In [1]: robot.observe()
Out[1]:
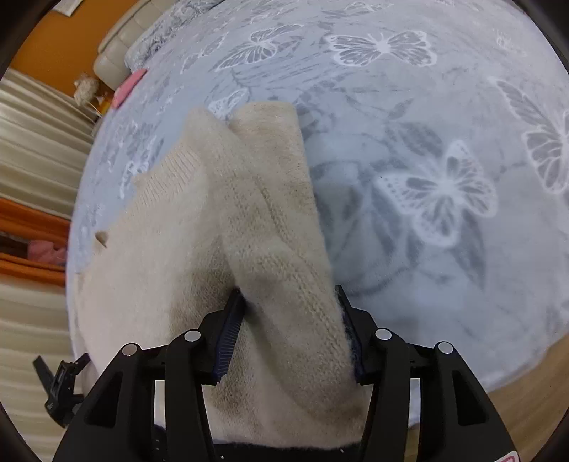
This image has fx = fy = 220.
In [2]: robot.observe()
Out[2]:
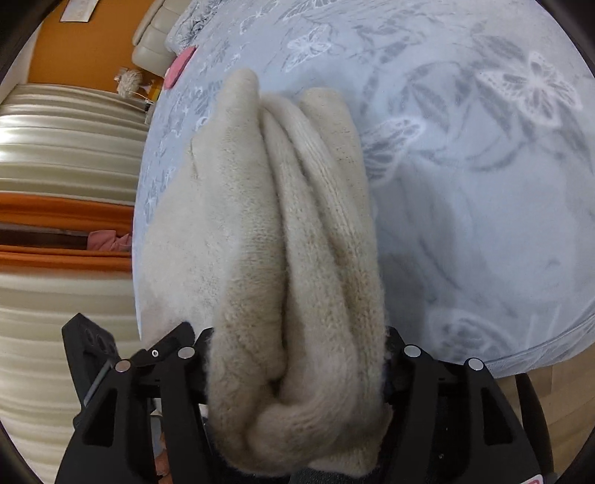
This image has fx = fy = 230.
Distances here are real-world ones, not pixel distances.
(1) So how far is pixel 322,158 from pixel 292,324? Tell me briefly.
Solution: Approximately 0.071 metres.
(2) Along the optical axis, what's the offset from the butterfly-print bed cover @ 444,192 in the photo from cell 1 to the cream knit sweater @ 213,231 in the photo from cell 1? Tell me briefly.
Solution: Just about 0.044 metres.
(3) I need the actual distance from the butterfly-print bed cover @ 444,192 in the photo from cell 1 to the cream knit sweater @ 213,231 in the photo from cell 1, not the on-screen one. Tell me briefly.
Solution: 0.145 metres or so.
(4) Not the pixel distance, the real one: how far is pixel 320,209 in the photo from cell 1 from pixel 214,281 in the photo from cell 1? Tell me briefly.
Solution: Roughly 0.078 metres.
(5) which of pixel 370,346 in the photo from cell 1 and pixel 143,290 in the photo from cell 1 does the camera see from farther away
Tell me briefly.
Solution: That would be pixel 143,290 in the photo from cell 1.
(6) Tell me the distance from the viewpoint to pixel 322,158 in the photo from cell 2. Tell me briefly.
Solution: The depth is 0.097 metres.
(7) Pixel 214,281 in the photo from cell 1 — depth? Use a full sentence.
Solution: The camera is 0.130 metres from pixel 214,281 in the photo from cell 1.
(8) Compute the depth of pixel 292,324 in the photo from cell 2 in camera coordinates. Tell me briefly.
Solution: Its depth is about 0.082 metres.
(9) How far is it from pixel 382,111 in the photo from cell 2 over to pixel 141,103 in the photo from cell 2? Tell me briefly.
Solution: Somewhere around 2.578 metres.
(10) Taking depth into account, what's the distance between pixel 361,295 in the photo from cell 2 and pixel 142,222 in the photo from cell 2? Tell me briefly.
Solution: Around 0.698 metres, point to point.
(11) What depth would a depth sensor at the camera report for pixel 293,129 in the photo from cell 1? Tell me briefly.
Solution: Its depth is about 0.140 metres.
